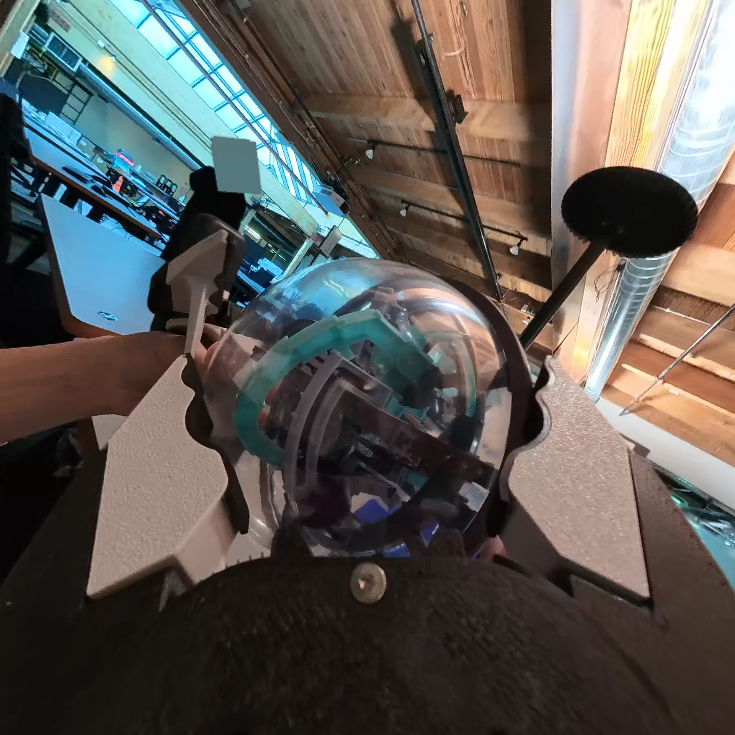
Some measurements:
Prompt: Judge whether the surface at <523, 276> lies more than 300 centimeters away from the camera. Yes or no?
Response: Yes

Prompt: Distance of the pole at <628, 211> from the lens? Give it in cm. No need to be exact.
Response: 101 centimeters

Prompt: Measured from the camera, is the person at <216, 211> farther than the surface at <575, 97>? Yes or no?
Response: No

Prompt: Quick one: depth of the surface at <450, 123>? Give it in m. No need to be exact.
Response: 2.79 meters

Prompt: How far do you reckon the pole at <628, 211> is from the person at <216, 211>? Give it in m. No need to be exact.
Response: 1.30 meters

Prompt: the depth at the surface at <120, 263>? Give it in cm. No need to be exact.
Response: 105 centimeters

